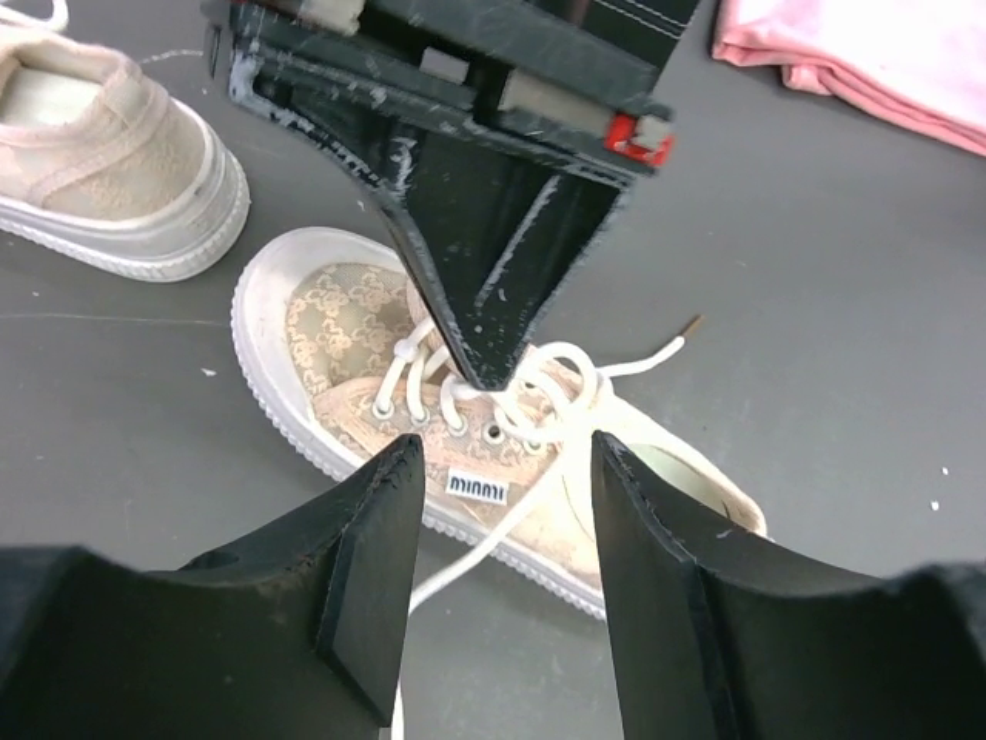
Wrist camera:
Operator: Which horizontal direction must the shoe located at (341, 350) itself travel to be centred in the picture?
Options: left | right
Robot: right
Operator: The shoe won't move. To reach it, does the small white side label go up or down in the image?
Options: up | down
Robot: up
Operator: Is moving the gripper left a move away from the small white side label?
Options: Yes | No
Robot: No
